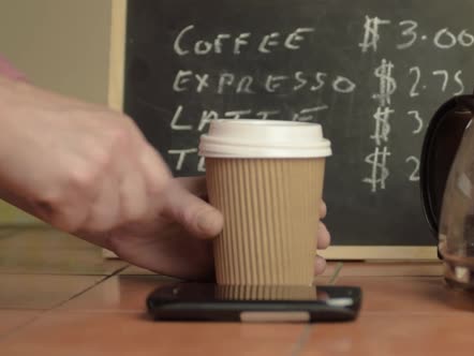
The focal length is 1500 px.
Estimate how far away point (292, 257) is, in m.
0.95
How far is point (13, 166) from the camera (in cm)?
82.3
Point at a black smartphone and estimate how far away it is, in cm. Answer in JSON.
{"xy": [254, 302], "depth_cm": 87.4}
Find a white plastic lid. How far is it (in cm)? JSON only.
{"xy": [264, 139], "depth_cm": 92.7}
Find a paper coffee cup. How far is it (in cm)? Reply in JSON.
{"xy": [266, 197], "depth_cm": 93.5}
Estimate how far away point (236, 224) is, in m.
0.94
